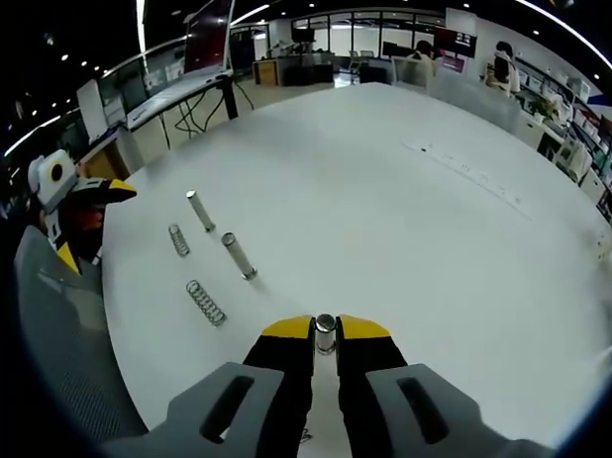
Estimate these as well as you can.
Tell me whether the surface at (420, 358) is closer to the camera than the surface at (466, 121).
Yep

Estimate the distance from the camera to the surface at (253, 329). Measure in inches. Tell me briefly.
6.4 inches or so.

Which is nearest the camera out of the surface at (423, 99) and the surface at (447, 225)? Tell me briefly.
The surface at (447, 225) is nearer the lens.

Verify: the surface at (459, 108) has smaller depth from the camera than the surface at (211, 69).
Nope

